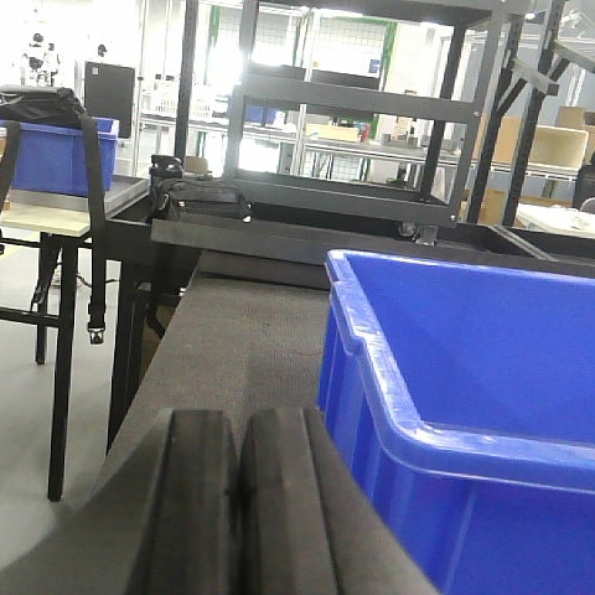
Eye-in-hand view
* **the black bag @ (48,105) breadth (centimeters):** 8
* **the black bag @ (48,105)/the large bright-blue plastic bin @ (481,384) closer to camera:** large bright-blue plastic bin
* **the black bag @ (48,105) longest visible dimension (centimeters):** 21
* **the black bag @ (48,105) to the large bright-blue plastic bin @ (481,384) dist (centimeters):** 119
